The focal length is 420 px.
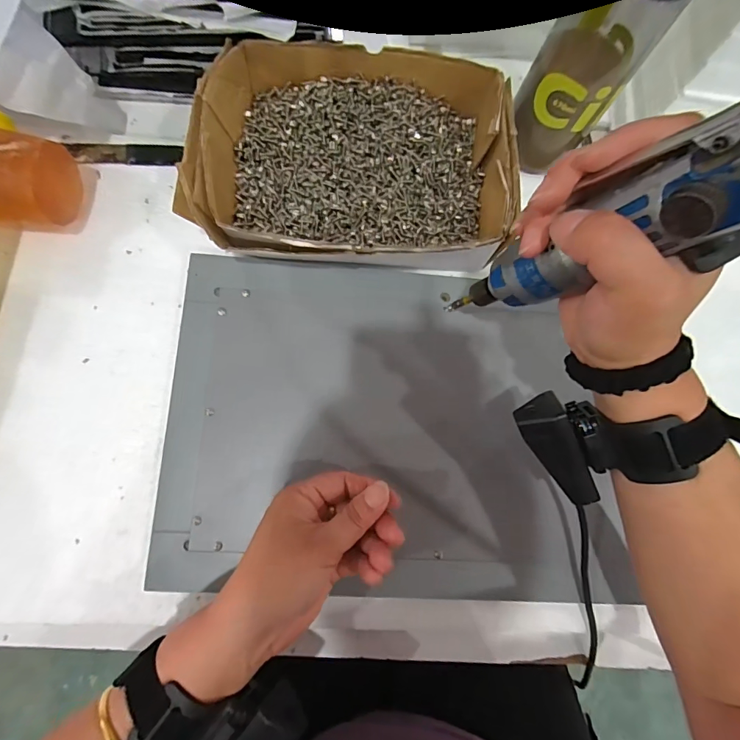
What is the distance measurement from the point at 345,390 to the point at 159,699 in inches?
8.53

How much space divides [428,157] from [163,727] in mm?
431

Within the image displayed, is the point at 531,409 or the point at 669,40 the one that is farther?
the point at 669,40

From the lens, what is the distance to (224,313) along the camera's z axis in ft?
1.111

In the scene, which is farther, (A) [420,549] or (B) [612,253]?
(A) [420,549]

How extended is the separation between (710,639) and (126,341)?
43.0 centimetres

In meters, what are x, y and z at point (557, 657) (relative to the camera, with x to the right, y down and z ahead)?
(0.154, 0.237, 0.347)

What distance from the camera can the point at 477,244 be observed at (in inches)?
12.33

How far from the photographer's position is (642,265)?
0.538ft

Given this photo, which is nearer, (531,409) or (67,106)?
(531,409)

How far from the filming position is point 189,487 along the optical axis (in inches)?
12.46

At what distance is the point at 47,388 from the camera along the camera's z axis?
0.328 meters

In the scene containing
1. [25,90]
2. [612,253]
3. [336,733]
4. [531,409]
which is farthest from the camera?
[336,733]

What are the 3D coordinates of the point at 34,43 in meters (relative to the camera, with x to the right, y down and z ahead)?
(-0.243, -0.238, 0.306)

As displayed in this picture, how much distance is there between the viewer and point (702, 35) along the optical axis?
337mm

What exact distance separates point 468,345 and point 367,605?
218 mm

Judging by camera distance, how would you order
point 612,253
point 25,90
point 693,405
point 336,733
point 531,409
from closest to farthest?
1. point 612,253
2. point 693,405
3. point 531,409
4. point 25,90
5. point 336,733

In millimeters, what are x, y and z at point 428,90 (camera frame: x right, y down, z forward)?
(52, -247, 372)

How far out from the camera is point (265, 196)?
34.3cm

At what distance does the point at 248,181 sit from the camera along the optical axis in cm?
34.7

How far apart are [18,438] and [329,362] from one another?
0.800 ft

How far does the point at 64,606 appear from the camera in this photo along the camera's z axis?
1.007ft

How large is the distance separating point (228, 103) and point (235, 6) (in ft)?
0.201
